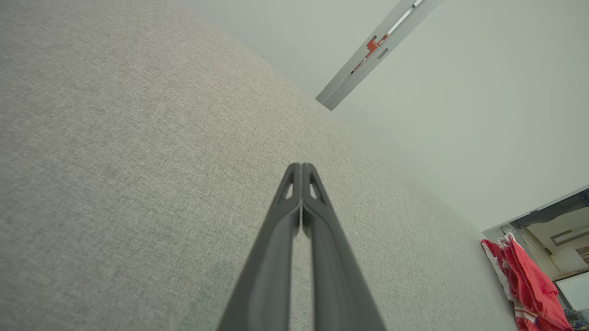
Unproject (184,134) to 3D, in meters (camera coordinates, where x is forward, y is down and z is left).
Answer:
(0.192, -0.018, 0.096)

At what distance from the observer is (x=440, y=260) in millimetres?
325

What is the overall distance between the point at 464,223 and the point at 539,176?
1.893 ft

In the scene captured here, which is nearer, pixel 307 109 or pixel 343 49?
pixel 307 109

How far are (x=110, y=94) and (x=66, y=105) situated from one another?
3.2 centimetres

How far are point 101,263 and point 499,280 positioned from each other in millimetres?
653

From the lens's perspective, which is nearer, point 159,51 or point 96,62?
point 96,62

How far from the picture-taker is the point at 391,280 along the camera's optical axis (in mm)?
237

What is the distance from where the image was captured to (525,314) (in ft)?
1.207

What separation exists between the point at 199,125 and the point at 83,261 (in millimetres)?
130

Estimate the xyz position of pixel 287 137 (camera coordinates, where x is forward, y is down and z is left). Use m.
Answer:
(0.279, -0.024, 0.010)

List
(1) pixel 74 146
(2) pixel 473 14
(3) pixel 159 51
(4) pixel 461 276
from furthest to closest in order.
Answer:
(2) pixel 473 14, (4) pixel 461 276, (3) pixel 159 51, (1) pixel 74 146

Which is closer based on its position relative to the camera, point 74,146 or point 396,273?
point 74,146

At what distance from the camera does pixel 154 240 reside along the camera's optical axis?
137mm

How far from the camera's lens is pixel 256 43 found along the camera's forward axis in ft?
2.228

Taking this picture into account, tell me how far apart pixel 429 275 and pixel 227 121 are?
1.033 feet

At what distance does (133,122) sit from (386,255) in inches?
11.16

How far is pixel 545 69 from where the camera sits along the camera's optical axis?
603mm

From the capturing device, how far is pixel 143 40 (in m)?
0.237

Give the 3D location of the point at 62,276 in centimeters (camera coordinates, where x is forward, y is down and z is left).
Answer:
(10.5, 6.2, 11.8)

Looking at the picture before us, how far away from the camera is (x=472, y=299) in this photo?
0.319m

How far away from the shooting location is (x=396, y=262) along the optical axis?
259mm

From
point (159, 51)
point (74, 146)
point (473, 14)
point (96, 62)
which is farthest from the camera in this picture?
point (473, 14)
